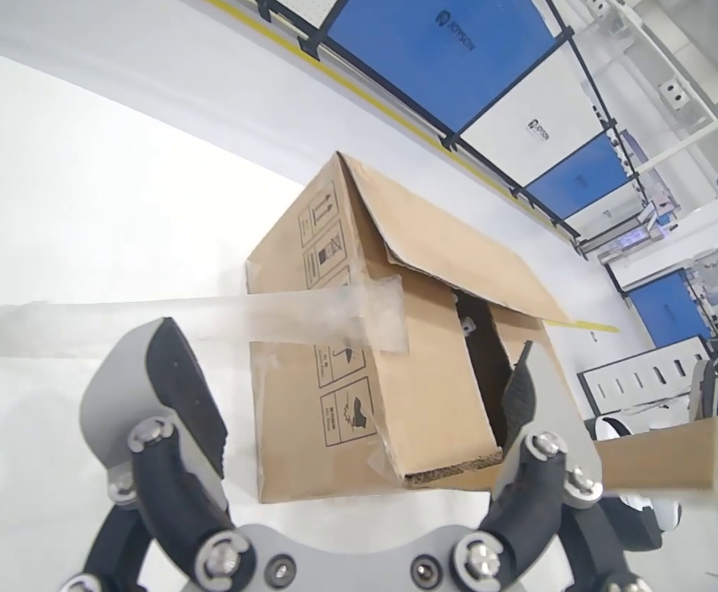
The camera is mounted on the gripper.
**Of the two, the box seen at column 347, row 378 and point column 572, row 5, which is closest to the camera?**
the box seen at column 347, row 378

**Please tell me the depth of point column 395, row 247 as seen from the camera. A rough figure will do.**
about 9 inches

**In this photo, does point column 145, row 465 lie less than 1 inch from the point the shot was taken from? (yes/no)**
no

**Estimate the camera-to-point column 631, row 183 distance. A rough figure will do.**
about 162 inches

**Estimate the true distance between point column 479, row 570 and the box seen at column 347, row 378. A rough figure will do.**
about 6 inches

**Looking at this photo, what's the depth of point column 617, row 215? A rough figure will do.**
about 181 inches

